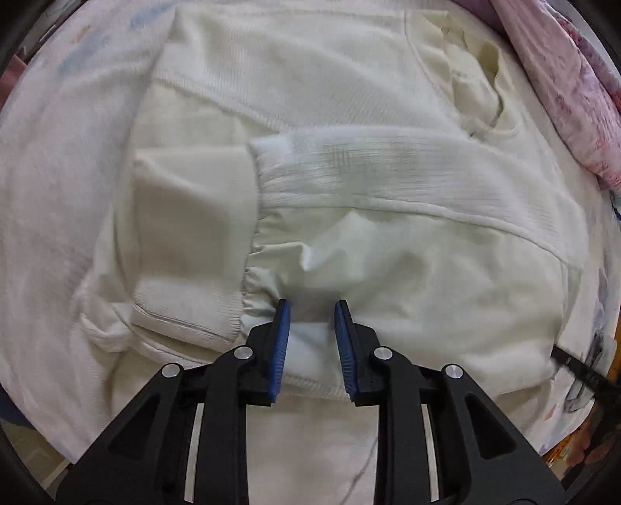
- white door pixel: Not visible.
